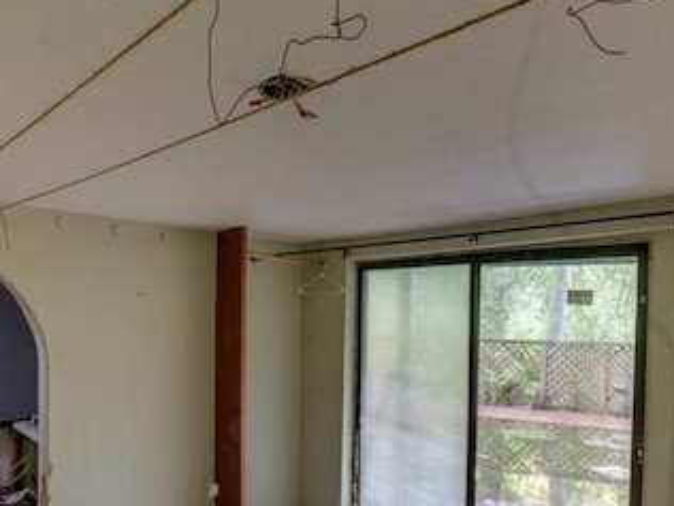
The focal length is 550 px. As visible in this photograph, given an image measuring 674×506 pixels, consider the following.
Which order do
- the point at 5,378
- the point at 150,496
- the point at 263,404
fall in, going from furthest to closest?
the point at 5,378, the point at 263,404, the point at 150,496

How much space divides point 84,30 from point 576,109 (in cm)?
127

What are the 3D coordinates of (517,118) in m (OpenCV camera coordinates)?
(0.51, -0.37, 1.67)

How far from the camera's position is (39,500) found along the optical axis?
2.93 metres

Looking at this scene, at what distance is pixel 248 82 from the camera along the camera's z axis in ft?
4.56

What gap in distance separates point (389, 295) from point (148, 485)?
6.88 ft

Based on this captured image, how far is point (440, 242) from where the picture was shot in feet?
11.7

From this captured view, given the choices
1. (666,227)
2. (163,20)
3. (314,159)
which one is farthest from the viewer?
(666,227)

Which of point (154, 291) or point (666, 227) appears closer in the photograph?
point (666, 227)

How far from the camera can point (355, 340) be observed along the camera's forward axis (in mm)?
4077

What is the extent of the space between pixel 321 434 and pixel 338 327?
0.84 meters

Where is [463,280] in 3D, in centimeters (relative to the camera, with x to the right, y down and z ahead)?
(80, 20, 356)

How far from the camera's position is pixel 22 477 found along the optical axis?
509cm

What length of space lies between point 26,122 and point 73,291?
172 centimetres

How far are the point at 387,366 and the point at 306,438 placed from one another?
3.03ft

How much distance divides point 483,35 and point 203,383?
314 cm

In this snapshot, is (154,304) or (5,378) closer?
(154,304)

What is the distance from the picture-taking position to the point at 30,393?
17.7 ft

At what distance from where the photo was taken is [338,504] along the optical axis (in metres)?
3.92

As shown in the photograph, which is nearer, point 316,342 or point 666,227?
point 666,227

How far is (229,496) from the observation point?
3550 mm

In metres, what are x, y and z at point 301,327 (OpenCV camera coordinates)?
(-0.29, 0.62, 4.33)

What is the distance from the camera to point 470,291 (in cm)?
350
